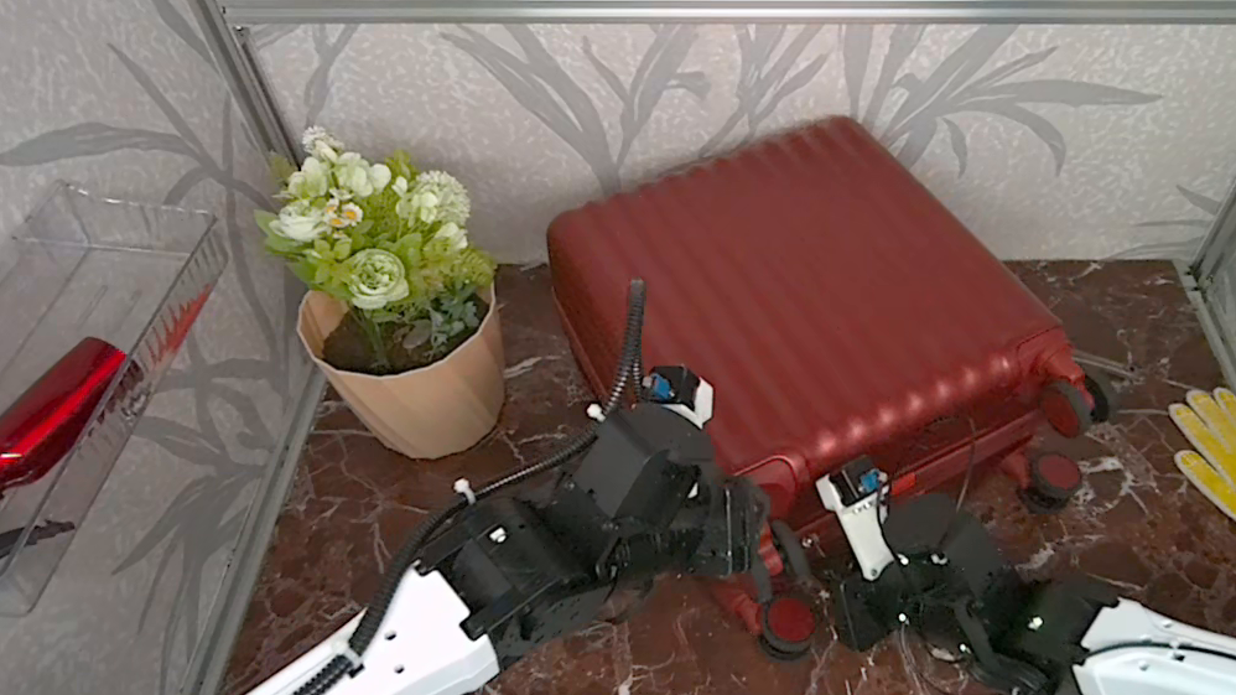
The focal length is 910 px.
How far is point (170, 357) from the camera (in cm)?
73.4
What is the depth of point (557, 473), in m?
0.549
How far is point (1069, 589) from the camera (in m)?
0.971
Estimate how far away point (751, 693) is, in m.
0.876
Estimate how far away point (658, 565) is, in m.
0.589
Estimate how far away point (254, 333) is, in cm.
108.0
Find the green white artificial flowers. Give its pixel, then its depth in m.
(413, 280), 0.862 m
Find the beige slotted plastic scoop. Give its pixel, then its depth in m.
(1097, 325), 1.178 m
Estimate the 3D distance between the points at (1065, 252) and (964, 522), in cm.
76.4
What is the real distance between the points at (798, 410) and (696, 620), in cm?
27.3
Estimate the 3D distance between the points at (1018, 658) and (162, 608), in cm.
81.6
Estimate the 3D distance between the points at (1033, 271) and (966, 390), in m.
0.487
